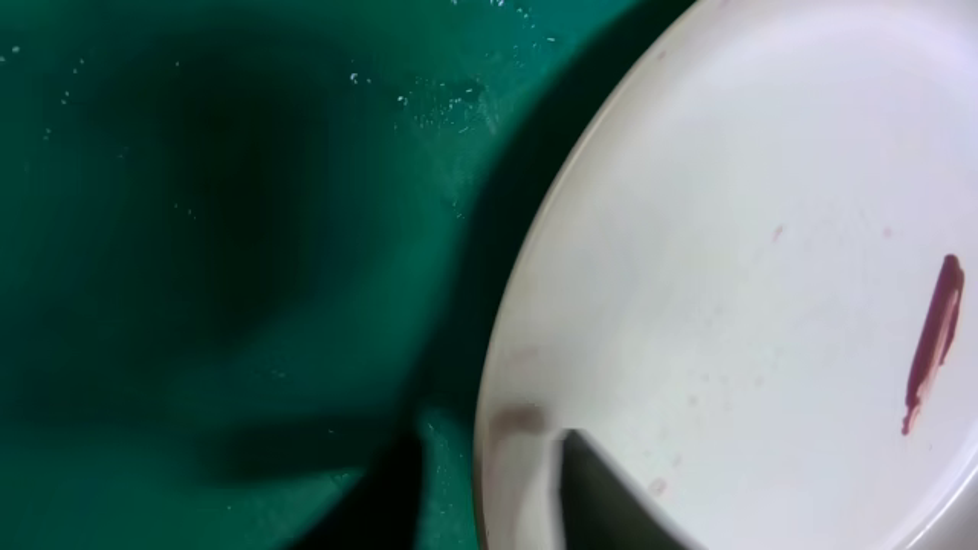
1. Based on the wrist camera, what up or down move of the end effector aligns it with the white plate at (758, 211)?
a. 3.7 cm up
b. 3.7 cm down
a. 3.7 cm up
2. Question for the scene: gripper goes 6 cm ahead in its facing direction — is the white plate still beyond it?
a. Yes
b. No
b. No
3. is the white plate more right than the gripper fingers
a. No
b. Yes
b. Yes
